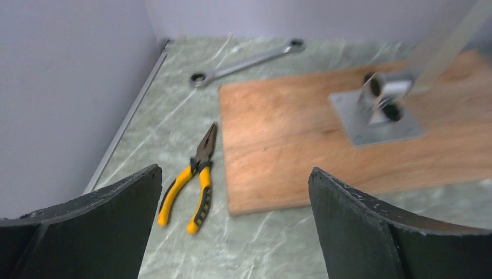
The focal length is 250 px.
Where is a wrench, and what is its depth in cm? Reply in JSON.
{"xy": [246, 60], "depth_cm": 46.4}
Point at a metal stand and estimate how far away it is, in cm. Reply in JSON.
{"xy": [380, 111], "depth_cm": 31.8}
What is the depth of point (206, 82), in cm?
43.4
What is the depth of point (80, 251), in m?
0.08
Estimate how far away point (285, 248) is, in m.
0.28
